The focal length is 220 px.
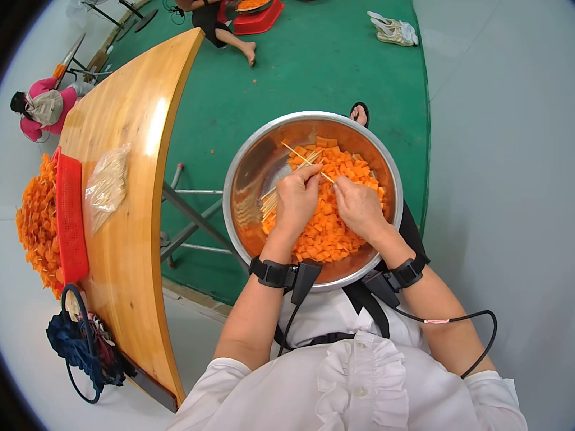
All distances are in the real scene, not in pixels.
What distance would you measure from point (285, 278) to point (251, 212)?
0.150m

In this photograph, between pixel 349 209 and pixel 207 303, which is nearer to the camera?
pixel 349 209

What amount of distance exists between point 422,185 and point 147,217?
0.995 metres

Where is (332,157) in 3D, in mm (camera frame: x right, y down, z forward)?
(83, -109, 402)

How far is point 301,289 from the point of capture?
31.7 centimetres

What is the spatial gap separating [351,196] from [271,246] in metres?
0.135

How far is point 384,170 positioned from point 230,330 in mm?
361

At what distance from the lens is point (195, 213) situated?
623 mm

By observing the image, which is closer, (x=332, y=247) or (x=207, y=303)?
(x=332, y=247)

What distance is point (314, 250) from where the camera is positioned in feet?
1.328

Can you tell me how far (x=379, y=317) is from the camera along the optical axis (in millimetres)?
312

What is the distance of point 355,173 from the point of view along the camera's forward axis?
38.3cm

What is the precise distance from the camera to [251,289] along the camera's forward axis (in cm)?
30.3

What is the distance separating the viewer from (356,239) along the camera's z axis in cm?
38.8

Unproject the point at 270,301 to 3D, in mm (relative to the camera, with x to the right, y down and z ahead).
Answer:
(-27, 123, 299)

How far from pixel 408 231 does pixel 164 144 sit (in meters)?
0.477

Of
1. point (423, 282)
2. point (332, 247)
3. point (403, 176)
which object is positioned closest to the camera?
point (423, 282)

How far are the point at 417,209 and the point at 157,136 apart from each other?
0.964m

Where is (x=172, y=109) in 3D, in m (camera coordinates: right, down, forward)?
(-0.178, -0.158, 0.273)

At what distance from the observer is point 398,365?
154 millimetres

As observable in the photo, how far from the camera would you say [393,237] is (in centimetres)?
29.8

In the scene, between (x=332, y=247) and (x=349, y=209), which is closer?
(x=349, y=209)

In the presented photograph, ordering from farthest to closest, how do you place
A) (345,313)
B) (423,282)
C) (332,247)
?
(332,247), (345,313), (423,282)
